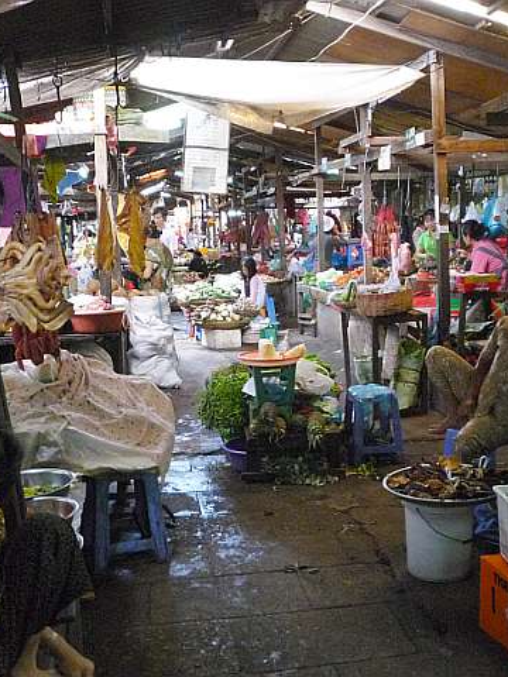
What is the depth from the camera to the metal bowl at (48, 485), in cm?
435.2
